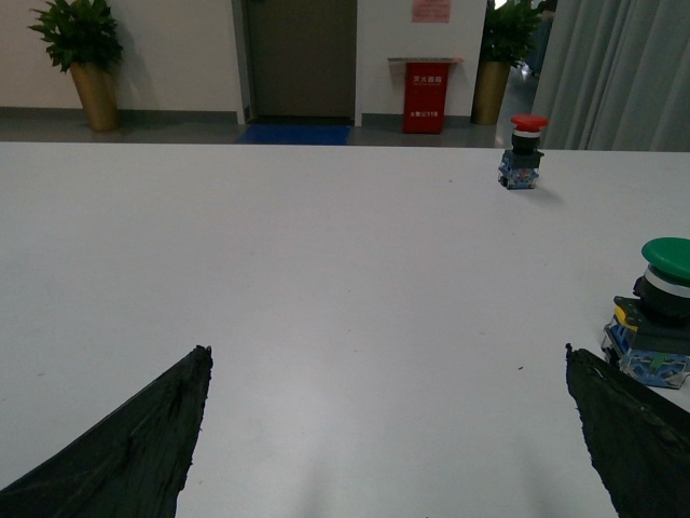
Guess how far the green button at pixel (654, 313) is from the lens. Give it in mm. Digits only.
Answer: 211
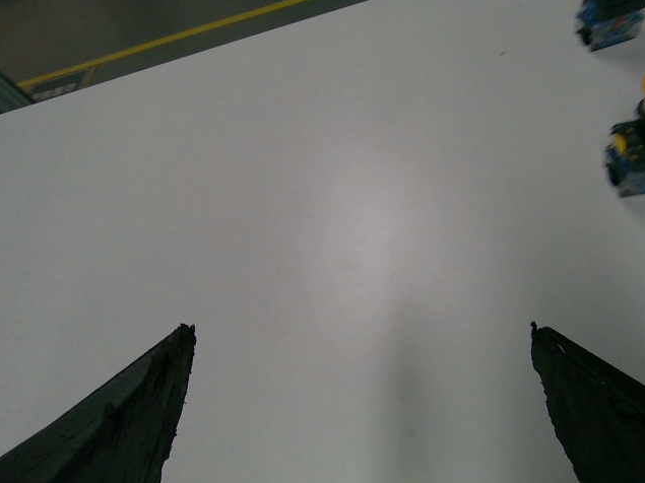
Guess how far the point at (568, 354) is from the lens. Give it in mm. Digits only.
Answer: 86
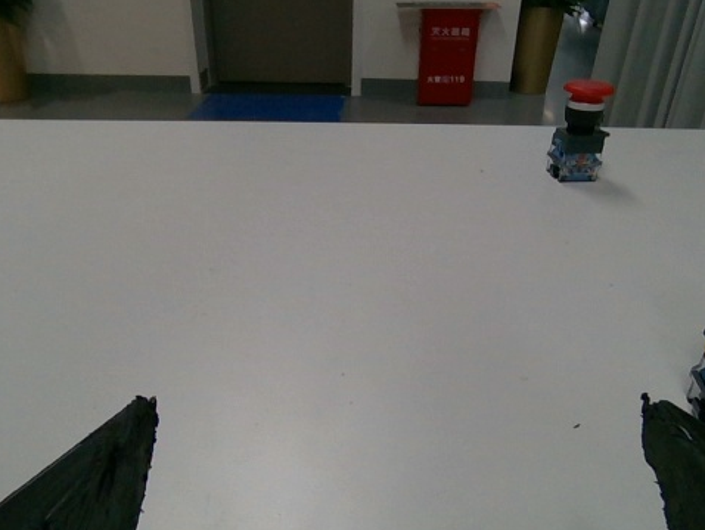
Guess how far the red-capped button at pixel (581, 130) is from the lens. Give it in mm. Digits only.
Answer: 470
